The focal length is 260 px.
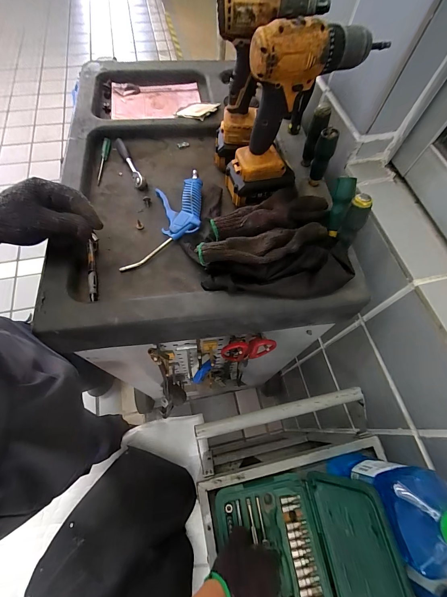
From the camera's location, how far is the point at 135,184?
49.5cm

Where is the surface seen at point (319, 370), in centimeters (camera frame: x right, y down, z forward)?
(36.1, 26.9, 99.1)

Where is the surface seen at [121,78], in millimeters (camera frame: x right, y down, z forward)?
(-242, -521, 628)

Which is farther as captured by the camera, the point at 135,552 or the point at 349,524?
the point at 135,552

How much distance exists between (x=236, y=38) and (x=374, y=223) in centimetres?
34.6

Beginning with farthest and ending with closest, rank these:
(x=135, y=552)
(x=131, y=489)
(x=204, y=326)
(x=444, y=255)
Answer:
(x=131, y=489)
(x=135, y=552)
(x=444, y=255)
(x=204, y=326)

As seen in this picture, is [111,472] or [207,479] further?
[111,472]

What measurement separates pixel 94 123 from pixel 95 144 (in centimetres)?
5.6

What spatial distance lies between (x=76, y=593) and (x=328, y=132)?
1429 mm

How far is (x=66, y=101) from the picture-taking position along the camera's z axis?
6.663 feet

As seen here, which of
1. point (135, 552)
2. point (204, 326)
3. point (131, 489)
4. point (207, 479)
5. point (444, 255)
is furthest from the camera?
point (131, 489)

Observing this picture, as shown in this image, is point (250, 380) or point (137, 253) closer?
point (137, 253)

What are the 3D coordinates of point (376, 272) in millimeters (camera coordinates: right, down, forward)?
(298, -51, 517)

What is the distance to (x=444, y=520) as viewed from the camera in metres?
0.30

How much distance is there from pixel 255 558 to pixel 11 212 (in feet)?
1.95

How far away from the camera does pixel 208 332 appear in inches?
16.00

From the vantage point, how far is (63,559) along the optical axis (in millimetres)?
879

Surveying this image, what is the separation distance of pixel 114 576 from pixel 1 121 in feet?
9.36

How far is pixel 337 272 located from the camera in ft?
1.23

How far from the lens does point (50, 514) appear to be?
1.03 m

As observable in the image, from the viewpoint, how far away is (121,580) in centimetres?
85.5

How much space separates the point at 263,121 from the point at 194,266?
232 mm

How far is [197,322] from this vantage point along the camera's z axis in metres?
0.37
